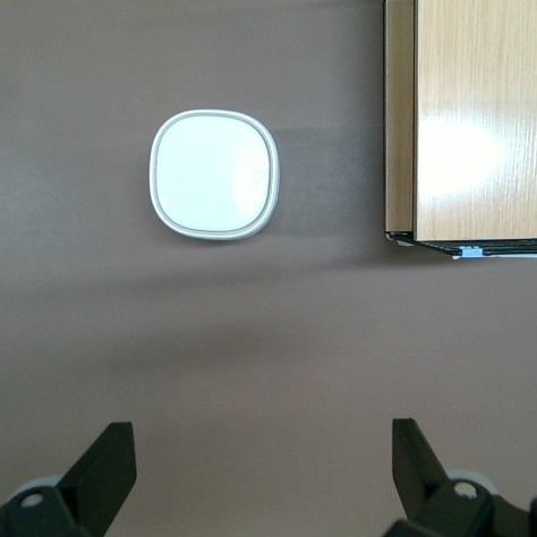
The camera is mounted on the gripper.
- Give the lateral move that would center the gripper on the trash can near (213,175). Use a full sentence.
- Seen from the wrist camera, the trash can near (213,175) is offset from the fingertips by 74 millimeters left.
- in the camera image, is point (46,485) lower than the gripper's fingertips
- Yes.
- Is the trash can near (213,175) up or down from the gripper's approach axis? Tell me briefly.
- You'd move up.
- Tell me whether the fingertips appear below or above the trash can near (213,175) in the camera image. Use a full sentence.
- The fingertips appear below the trash can near (213,175) in the camera image.
